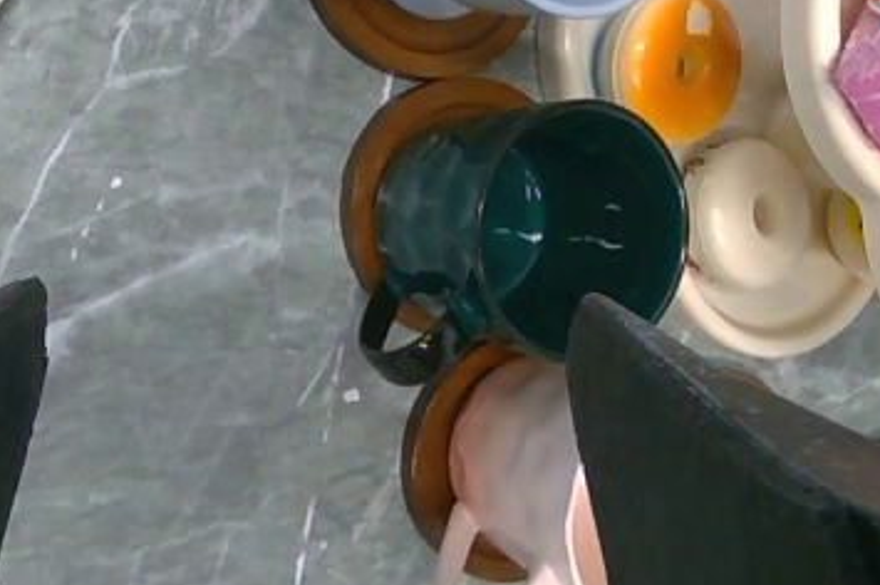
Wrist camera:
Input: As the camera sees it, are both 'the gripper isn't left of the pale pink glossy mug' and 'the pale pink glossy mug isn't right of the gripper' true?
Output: no
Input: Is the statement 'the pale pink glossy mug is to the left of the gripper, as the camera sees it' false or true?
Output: false
